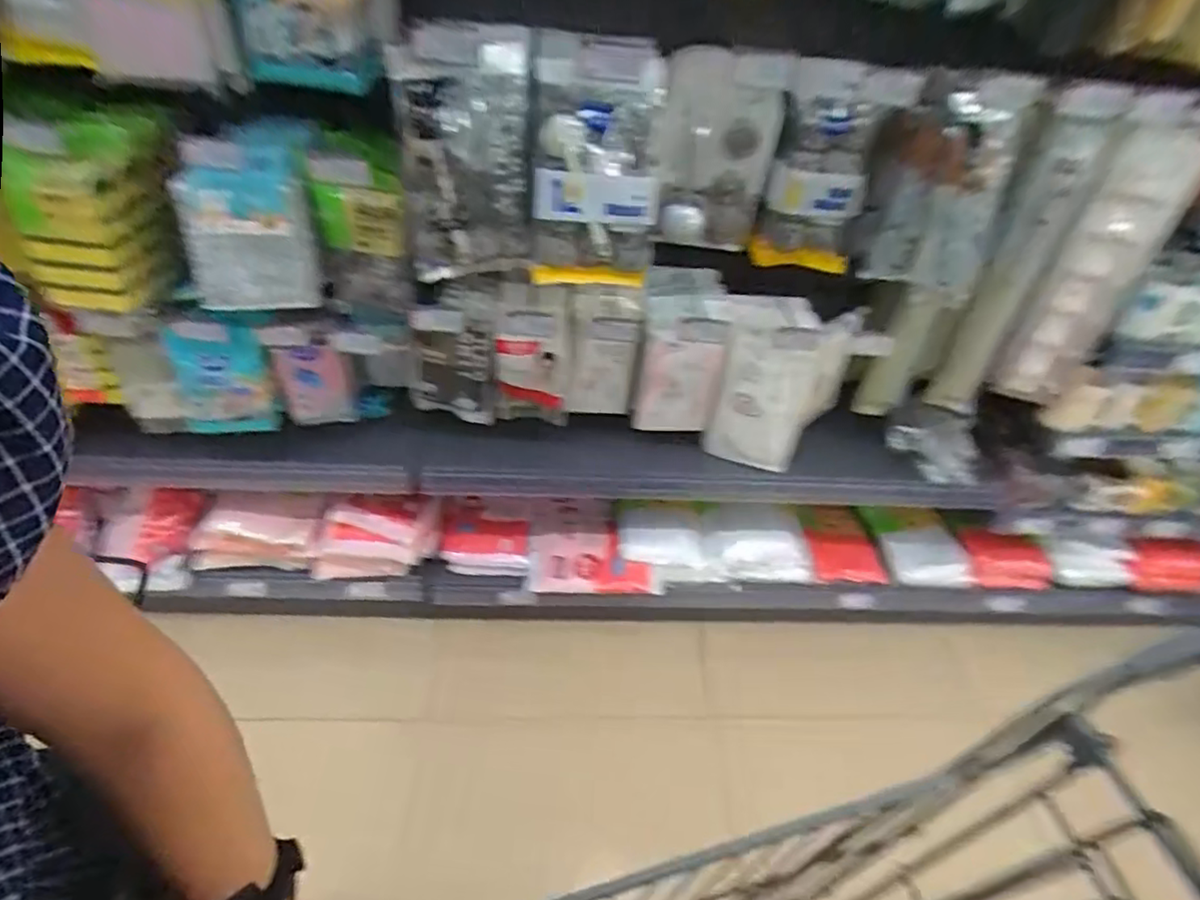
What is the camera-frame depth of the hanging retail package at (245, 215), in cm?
89.3
